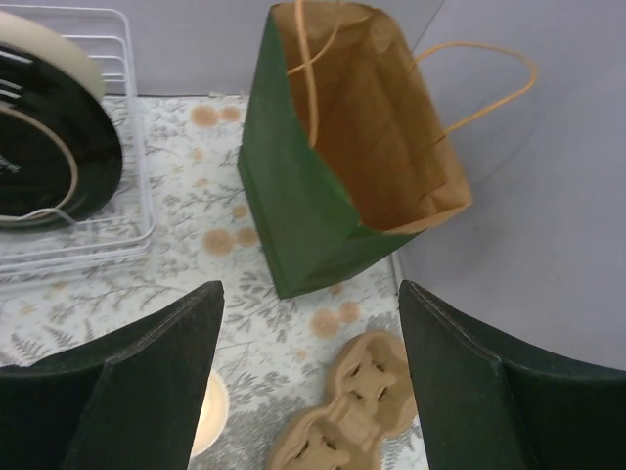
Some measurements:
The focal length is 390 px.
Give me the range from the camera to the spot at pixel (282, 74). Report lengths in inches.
12.3 inches
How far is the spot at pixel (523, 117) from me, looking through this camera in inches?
15.5 inches
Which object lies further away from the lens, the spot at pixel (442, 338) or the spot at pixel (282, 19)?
The spot at pixel (282, 19)
